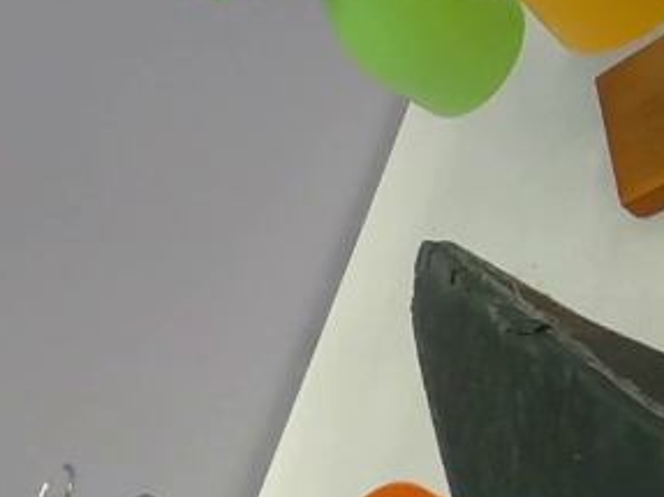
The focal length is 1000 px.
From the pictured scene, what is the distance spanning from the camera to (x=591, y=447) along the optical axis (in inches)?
3.80

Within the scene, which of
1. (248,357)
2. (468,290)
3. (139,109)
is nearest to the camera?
(468,290)

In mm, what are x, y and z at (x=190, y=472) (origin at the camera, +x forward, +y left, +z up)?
(818, 115, -179)

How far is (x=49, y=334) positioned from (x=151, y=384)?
0.098m

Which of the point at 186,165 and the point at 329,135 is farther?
the point at 329,135

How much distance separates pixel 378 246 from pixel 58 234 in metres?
0.278

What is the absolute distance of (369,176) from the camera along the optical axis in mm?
929

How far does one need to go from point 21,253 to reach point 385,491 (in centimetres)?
35.3

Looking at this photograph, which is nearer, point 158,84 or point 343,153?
point 158,84

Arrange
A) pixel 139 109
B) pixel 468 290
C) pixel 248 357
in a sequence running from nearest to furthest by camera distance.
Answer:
pixel 468 290
pixel 139 109
pixel 248 357

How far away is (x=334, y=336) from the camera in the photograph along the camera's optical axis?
0.870 meters

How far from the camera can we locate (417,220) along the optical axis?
33.57 inches

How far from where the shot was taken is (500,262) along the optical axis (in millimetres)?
762

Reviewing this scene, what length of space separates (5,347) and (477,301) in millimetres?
648

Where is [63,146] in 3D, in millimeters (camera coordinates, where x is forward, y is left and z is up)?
(741, 204, 77)

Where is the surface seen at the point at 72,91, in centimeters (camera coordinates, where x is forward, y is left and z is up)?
(74.4, 19.8, 12.0)

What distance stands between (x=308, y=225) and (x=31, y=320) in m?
0.267

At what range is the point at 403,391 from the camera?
77.6 cm

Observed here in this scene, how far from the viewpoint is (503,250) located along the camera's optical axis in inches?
30.13

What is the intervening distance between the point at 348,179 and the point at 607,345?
80.8 cm

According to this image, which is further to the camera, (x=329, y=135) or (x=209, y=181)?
(x=329, y=135)

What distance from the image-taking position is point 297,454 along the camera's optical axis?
83.3cm

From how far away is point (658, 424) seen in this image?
0.087 meters
